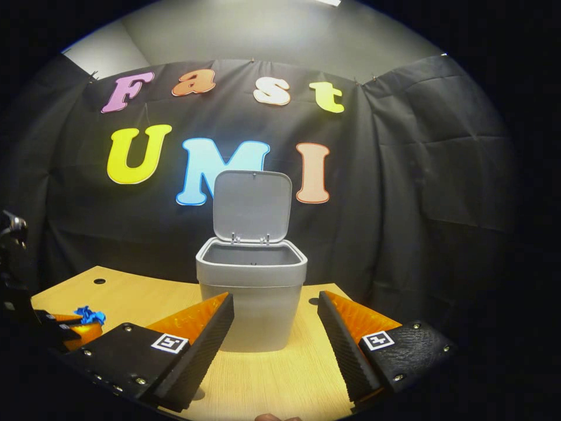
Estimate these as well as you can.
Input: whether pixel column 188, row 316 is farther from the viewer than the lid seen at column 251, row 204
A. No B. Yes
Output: A
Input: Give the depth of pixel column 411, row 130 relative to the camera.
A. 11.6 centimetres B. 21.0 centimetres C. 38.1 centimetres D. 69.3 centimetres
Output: D
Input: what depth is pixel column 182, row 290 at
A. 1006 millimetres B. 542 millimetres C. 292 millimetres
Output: B
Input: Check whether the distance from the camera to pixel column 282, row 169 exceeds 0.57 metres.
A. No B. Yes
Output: B
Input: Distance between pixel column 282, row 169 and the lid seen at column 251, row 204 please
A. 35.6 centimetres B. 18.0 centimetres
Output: A
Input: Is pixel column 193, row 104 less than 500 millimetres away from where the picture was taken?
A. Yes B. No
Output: B
